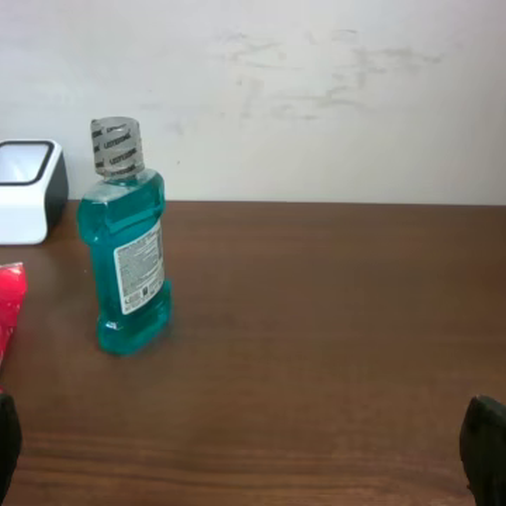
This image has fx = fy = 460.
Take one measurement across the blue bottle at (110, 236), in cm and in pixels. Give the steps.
True span ≈ 5.7 cm
Edge pixels: (83, 238), (160, 233)
Span in the image = √((160 − 83)² + (238 − 233)²) = 77 px
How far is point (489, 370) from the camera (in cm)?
34.6
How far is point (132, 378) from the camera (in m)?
0.338
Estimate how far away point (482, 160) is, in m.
0.595
